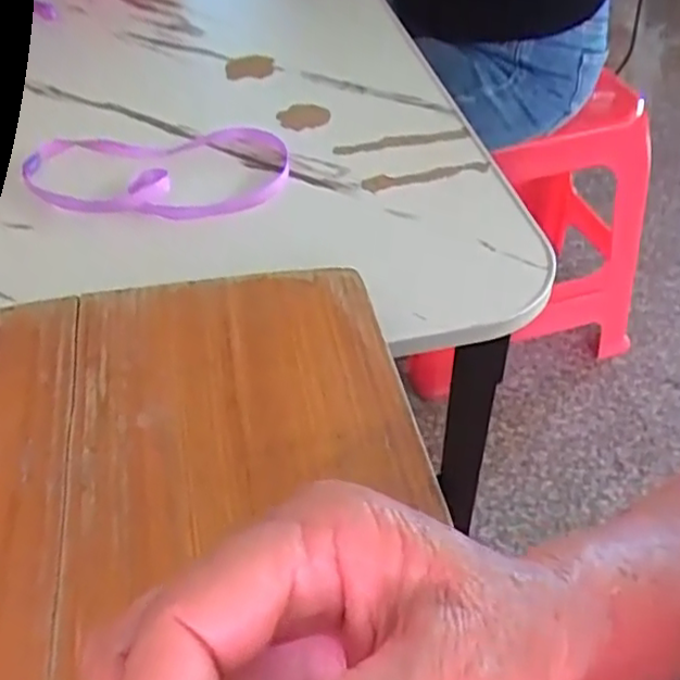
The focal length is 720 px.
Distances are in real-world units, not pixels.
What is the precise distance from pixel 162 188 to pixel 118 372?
21.1cm

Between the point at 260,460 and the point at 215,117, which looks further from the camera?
the point at 215,117

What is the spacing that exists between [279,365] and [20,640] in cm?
14.8

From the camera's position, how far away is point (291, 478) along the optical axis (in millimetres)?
289

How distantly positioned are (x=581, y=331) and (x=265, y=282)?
1.092 meters

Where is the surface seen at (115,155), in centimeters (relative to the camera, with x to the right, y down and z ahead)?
(-16.2, -13.3, 52.3)

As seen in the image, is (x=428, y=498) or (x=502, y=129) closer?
(x=428, y=498)

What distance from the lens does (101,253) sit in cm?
51.0

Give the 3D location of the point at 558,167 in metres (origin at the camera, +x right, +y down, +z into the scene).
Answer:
(0.341, -0.268, 1.126)

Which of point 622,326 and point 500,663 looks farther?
point 622,326

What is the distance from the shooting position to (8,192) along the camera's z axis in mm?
505

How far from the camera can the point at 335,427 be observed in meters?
0.308

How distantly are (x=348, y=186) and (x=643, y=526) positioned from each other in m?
0.317

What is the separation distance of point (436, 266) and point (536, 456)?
79.8 cm

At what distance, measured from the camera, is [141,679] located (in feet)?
0.437

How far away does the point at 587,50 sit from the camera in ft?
3.135

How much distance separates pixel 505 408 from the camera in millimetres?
1283

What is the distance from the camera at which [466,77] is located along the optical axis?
3.051ft

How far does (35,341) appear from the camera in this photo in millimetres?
338

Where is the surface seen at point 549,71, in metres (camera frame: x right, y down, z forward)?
(0.269, -0.346, 0.929)

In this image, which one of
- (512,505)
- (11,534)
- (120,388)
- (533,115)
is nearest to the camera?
(11,534)

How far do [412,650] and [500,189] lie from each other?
0.394 metres

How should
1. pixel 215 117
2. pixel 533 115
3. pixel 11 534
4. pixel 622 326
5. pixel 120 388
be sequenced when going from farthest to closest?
pixel 622 326, pixel 533 115, pixel 215 117, pixel 120 388, pixel 11 534
